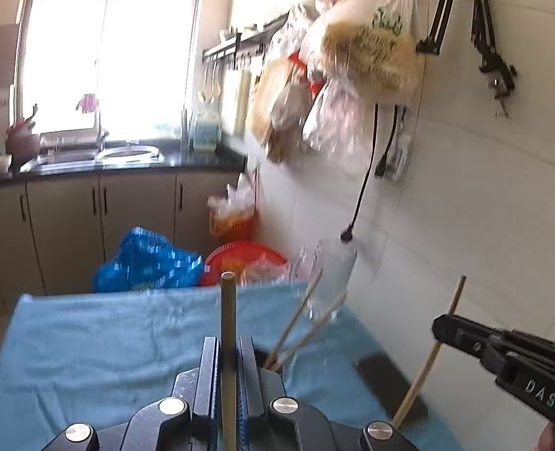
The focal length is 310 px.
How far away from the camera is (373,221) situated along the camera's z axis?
768mm

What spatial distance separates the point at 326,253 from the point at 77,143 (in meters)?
1.71

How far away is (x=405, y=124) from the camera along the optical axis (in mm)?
651

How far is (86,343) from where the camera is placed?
40.2 cm

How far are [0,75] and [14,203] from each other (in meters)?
0.93

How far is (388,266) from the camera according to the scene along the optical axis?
0.72 m

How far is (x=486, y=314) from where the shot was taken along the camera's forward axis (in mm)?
472

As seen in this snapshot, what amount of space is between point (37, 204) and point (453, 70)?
158.9 centimetres

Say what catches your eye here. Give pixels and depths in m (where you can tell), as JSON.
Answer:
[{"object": "wooden chopstick", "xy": [228, 312]}, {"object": "blue cloth", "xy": [112, 353], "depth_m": 0.401}, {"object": "blue bag", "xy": [146, 263], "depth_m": 0.864}]

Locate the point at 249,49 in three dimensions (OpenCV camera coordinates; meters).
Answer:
(-0.100, -0.876, 1.329)

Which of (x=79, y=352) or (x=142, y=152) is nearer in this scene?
(x=79, y=352)

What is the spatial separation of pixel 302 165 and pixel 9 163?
4.695 ft

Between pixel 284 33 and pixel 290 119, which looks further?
pixel 290 119

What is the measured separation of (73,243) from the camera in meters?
1.24

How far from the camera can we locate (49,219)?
1.14 m

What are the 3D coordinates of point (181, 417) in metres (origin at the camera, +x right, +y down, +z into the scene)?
(-0.024, 0.050, 0.065)

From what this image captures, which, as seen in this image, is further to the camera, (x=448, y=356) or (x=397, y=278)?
(x=397, y=278)

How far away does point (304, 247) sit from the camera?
3.484 feet
